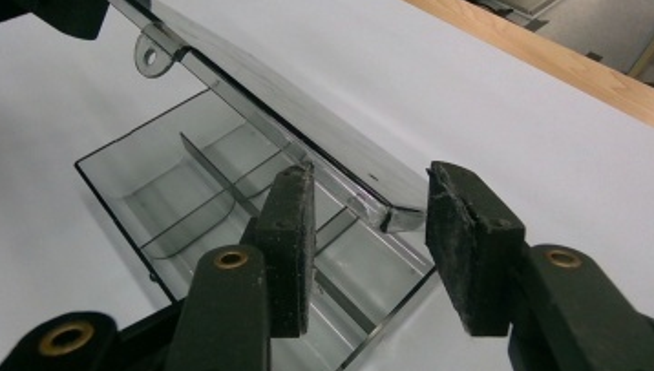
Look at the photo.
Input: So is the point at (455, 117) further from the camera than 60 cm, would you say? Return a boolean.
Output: false
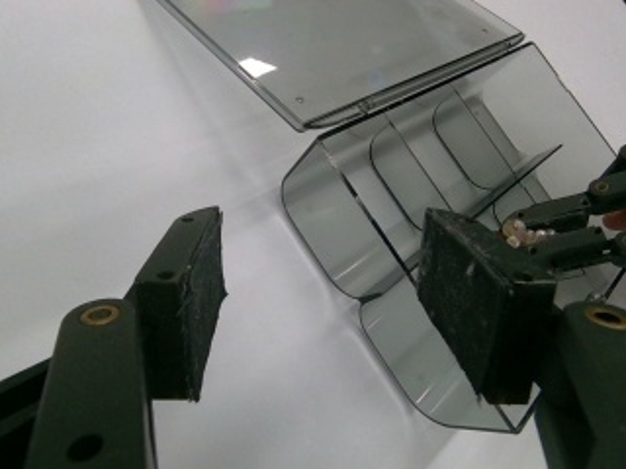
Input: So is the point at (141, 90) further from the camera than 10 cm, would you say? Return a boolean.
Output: true
